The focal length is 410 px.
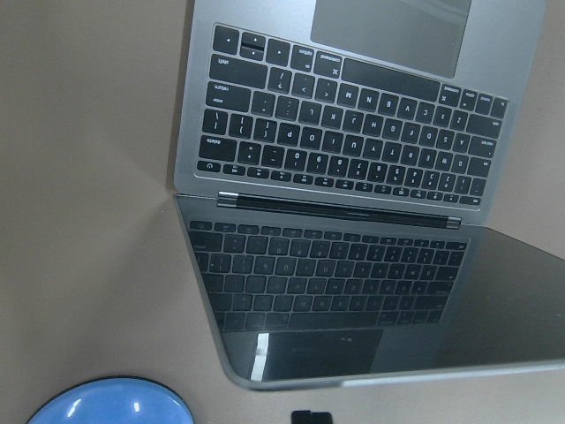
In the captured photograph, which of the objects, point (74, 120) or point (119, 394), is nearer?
point (74, 120)

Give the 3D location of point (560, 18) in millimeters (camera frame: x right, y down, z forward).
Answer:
(260, -182, 380)

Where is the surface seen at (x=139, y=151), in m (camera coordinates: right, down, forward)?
(-0.101, -0.044, 0.290)

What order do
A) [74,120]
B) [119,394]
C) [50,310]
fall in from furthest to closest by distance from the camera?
[119,394] → [50,310] → [74,120]

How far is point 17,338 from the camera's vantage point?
0.29 meters

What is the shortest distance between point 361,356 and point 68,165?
0.774 feet

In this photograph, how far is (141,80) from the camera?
0.913 ft

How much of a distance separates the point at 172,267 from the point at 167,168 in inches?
3.05

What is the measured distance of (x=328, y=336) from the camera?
145 mm

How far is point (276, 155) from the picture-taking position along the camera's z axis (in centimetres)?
31.5

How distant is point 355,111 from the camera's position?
12.86 inches

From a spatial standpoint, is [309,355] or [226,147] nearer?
[309,355]

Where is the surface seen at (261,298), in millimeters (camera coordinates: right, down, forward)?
(-8, 34, 164)

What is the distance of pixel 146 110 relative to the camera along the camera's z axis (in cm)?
28.4

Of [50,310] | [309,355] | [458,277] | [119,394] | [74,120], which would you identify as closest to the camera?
[309,355]

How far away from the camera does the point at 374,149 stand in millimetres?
341

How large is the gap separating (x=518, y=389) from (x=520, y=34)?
413 millimetres

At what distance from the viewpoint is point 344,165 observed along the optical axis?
0.34 m

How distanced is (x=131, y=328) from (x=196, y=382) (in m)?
0.08

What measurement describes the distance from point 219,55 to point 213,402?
289mm

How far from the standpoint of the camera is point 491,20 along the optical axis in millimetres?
349

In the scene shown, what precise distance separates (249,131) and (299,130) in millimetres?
40
